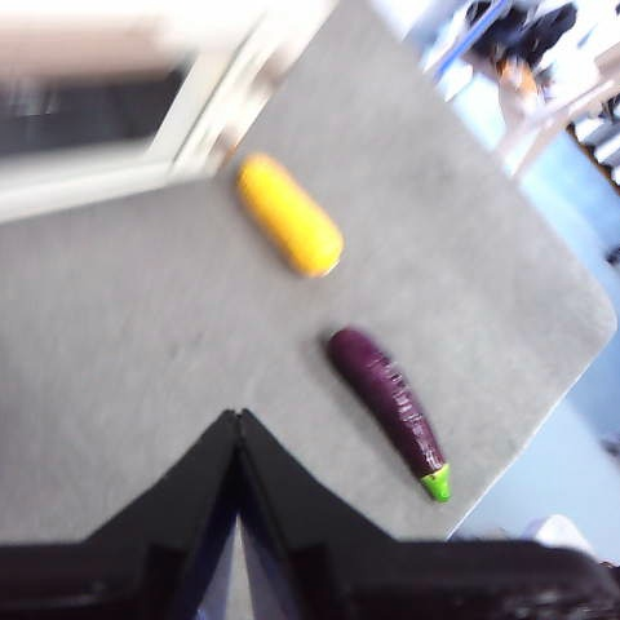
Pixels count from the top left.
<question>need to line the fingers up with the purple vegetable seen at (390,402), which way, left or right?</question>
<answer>right</answer>
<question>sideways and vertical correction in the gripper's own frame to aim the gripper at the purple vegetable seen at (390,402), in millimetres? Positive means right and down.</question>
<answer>(134, 182)</answer>
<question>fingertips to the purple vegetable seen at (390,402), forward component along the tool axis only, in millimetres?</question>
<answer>345</answer>
